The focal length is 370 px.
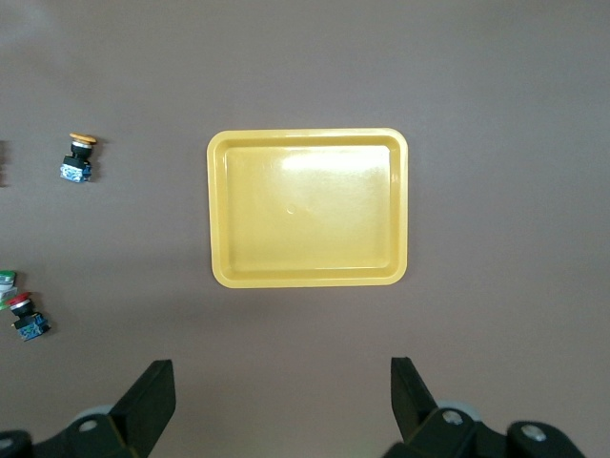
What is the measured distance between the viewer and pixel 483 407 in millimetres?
684

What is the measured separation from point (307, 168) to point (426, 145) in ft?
0.684

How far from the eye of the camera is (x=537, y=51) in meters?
0.615

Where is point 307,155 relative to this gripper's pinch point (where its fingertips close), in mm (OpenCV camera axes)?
(11, -189, 471)

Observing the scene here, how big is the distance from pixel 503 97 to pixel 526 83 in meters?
0.045

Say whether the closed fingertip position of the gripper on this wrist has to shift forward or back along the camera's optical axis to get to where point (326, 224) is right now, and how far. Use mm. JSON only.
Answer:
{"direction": "forward", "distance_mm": 484}

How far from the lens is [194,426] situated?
0.689m

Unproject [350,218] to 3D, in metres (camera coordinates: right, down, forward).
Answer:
(0.075, -0.022, 0.646)

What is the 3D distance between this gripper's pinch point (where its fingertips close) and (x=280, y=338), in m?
0.525

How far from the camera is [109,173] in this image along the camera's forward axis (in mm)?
638

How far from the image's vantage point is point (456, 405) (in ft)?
2.242

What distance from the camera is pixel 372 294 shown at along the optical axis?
26.00 inches

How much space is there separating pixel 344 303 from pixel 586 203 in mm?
461

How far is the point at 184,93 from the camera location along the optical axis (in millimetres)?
623

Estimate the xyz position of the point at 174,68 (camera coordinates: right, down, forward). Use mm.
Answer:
(-224, -274, 619)

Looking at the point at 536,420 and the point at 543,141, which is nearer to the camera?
the point at 543,141

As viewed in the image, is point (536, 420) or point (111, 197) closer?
point (111, 197)

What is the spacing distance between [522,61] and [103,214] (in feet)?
2.520

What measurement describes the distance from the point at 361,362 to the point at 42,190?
2.120 ft

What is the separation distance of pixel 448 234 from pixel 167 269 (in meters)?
0.503

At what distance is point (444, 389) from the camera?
2.232 feet

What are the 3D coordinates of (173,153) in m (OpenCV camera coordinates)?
(-0.230, -0.133, 0.634)

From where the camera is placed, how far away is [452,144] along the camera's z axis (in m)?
0.632

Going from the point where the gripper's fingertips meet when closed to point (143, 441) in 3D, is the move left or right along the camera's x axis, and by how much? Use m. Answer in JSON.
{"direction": "left", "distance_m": 0.044}
